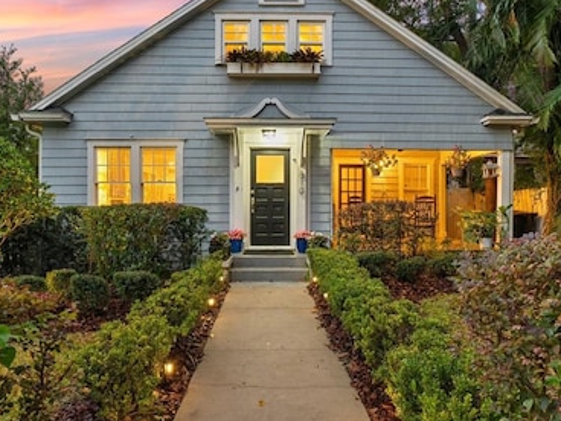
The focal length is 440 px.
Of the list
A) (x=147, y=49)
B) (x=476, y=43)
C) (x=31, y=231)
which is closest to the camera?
(x=31, y=231)

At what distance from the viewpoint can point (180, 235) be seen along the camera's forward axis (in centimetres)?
741

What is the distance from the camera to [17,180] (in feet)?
20.9

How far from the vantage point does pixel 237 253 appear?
29.2 feet

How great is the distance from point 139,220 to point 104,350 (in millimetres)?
3913

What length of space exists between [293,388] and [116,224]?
4.01m

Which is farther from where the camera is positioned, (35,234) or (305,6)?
(305,6)

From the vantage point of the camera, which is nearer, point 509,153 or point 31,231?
point 31,231

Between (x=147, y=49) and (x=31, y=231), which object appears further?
(x=147, y=49)

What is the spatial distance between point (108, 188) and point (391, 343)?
7.65 m

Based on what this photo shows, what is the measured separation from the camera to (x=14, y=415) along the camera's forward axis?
258cm

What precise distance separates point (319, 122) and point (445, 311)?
460cm

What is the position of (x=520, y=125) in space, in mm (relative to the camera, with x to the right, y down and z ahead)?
(5100, -1812, 9449)

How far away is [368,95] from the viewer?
31.1ft

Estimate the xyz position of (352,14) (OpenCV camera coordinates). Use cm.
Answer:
(154, -419, 938)

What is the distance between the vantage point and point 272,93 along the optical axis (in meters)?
9.33

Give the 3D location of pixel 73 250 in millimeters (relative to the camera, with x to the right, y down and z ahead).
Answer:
(-3639, 701, 7774)

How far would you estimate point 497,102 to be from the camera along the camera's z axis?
376 inches

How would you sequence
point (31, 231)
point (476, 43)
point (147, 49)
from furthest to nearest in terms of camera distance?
point (476, 43), point (147, 49), point (31, 231)

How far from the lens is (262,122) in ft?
28.9

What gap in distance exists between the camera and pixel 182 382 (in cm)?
381

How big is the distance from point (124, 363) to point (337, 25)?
8482mm

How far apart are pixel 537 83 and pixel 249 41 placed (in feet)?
21.9
